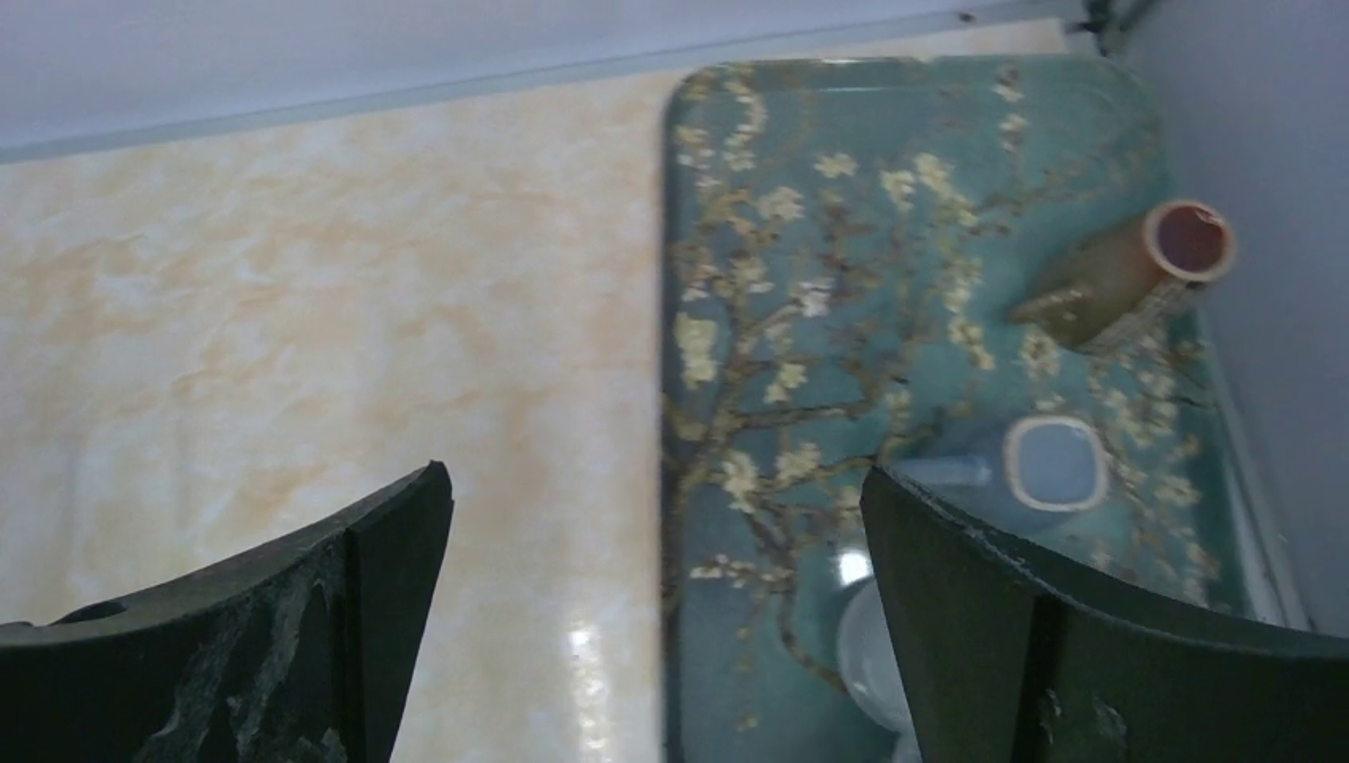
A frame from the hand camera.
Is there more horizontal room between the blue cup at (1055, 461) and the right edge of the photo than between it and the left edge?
no
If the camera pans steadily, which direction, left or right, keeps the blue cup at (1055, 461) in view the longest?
right
